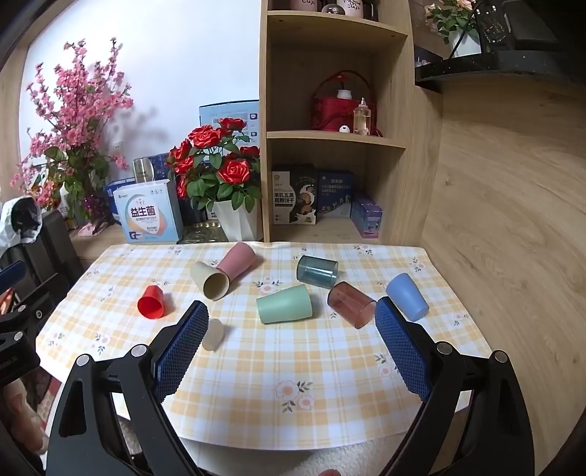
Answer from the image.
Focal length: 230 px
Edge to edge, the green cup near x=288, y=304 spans 64 mm.
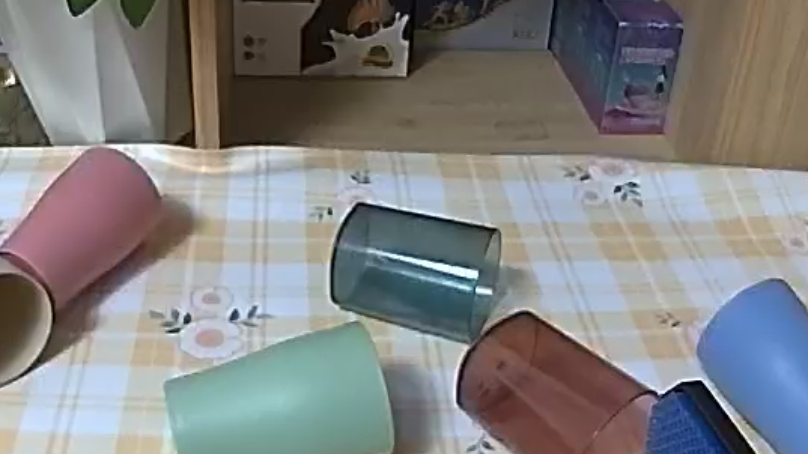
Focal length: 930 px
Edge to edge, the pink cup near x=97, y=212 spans 65 mm.
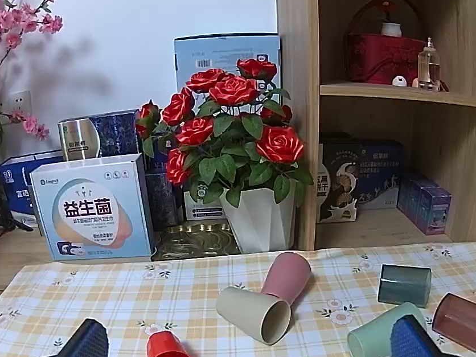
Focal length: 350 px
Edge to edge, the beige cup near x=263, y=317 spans 63 mm.
